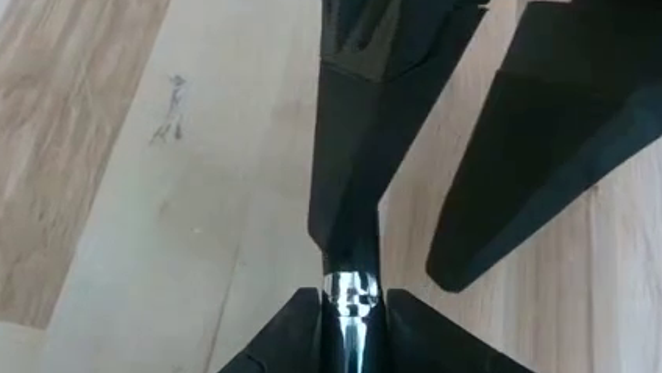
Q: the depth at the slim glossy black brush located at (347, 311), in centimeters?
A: ~8.9cm.
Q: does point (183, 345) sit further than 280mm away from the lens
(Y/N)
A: N.
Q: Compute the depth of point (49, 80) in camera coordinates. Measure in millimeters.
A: ~149mm.
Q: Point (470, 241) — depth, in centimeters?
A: ~9.9cm.
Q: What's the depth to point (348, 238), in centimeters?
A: ~9.6cm.
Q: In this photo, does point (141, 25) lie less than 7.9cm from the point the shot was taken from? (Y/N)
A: N.
